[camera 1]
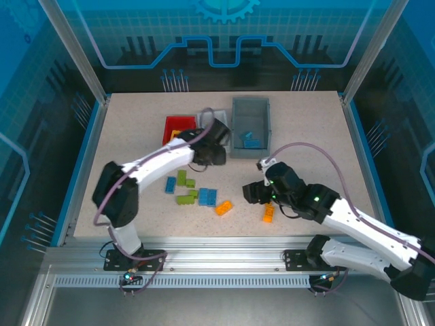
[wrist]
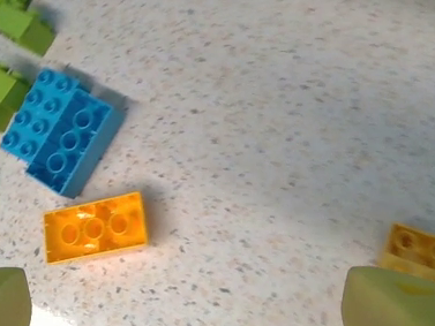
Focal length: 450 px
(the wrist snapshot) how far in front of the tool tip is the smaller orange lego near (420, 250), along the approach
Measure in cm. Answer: Around 10.3 centimetres.
